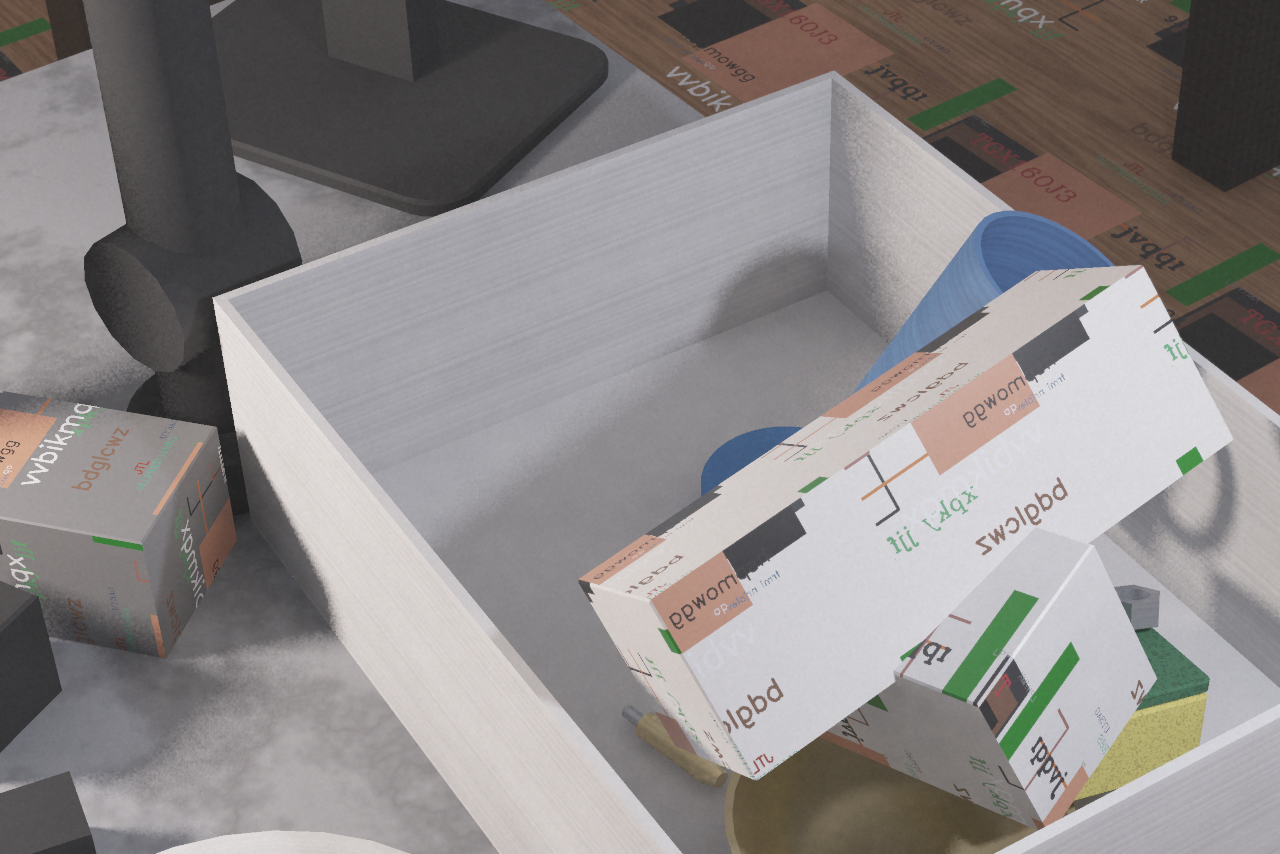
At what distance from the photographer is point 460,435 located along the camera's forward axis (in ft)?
3.664

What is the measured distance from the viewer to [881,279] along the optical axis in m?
1.144

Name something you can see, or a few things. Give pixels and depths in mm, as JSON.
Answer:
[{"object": "box", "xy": [902, 511], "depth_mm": 816}, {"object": "plug", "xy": [678, 756], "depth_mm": 959}]

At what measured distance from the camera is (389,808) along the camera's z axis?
3.143ft

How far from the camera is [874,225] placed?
44.57 inches

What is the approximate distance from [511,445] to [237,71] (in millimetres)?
341

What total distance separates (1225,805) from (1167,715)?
0.070 metres

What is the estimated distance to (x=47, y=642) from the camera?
3.248 ft

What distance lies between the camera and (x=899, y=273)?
112.8 centimetres

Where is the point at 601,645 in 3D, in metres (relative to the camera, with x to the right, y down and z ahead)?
(-0.015, 0.088, 1.017)

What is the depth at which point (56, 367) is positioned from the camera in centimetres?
117.1

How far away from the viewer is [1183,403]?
2.786 feet

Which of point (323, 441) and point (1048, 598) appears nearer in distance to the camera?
point (1048, 598)

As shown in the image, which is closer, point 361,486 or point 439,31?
point 361,486

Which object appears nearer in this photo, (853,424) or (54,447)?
(853,424)

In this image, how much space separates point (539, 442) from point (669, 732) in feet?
0.896

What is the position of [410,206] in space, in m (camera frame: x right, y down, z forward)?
(-0.113, -0.109, 1.251)

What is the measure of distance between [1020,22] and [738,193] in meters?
1.670
